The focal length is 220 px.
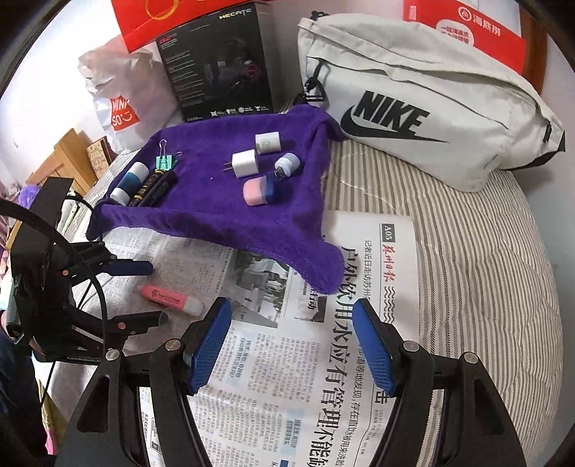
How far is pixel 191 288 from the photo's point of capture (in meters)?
0.197

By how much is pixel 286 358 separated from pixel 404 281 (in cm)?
11.6

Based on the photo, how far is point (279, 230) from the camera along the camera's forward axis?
0.572 feet

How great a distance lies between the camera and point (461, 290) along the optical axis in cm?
16.1

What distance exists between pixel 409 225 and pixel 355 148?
0.151 meters

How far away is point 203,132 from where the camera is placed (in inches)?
12.88

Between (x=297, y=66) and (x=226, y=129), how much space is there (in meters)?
0.216

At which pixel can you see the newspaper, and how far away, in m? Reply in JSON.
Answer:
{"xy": [287, 359], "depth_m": 0.152}

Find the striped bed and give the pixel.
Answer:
(485,269)

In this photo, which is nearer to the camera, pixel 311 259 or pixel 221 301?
pixel 221 301

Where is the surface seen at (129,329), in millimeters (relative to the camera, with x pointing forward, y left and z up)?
(140, 137, -72)

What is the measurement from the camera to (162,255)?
0.729ft

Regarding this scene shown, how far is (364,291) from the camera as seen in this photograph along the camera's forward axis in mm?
174

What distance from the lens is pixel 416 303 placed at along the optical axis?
0.523 feet

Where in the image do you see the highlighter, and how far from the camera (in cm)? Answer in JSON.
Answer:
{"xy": [170, 298], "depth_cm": 18.0}

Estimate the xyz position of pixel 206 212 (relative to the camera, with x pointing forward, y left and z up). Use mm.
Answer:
(242, 99, 38)

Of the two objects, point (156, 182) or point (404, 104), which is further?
point (156, 182)

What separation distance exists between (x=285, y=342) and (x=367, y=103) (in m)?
0.272

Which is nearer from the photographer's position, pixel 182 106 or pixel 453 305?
pixel 453 305

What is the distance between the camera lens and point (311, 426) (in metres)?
0.116
